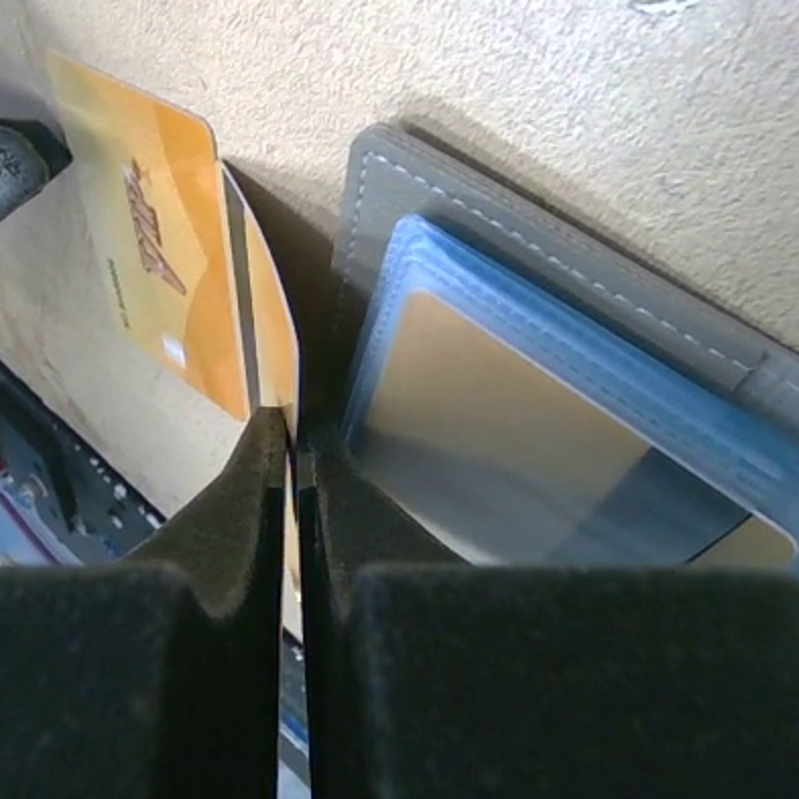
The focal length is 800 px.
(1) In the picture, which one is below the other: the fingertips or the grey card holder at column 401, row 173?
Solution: the fingertips
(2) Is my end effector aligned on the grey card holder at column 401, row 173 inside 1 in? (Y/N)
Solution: N
